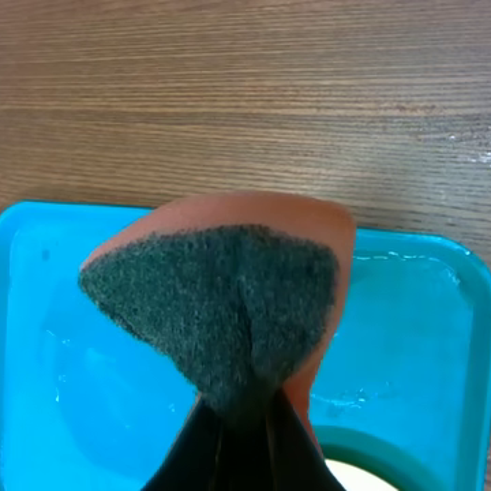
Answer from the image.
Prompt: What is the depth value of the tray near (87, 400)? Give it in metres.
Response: 0.383m

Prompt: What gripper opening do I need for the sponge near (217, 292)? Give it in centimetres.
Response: 3.6cm

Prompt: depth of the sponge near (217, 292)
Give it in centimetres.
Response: 8.2cm

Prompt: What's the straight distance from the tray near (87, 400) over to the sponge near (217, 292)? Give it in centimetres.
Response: 35.2cm

